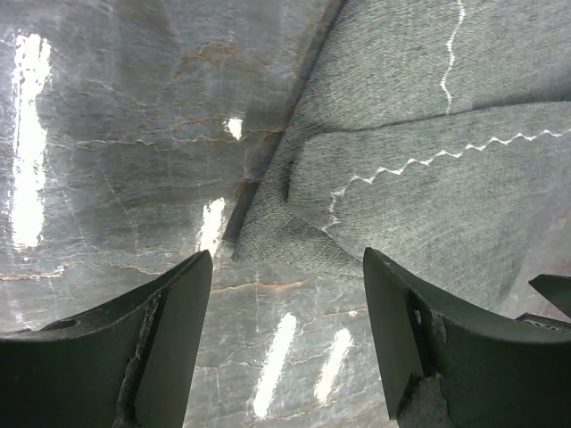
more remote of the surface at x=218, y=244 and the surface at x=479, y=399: surface at x=218, y=244
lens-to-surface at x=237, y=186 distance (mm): 165
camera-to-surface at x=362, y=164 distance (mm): 166
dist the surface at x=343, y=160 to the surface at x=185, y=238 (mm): 82
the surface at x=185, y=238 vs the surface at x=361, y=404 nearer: surface at x=185, y=238
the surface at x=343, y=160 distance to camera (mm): 157
